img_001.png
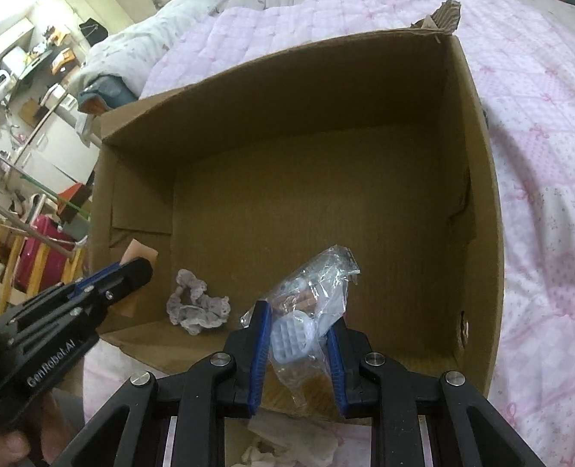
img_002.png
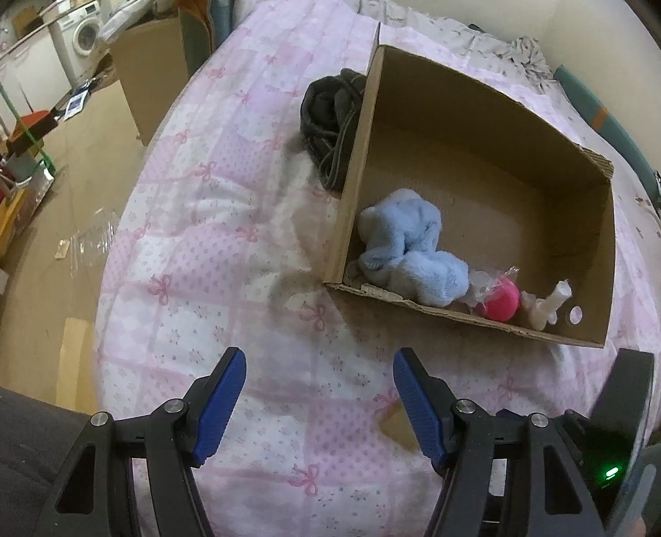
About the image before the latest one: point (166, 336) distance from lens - 8 inches
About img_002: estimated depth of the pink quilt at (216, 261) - 8 inches
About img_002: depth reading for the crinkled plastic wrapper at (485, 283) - 8 inches
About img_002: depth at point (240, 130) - 11 inches
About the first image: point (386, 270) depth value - 7 inches
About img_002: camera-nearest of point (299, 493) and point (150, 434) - Point (150, 434)
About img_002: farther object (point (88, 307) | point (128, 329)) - Point (88, 307)
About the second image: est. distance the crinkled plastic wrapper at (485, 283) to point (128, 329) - 12 inches
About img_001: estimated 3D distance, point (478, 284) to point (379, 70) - 5 inches
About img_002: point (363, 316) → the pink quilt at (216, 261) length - 5 inches
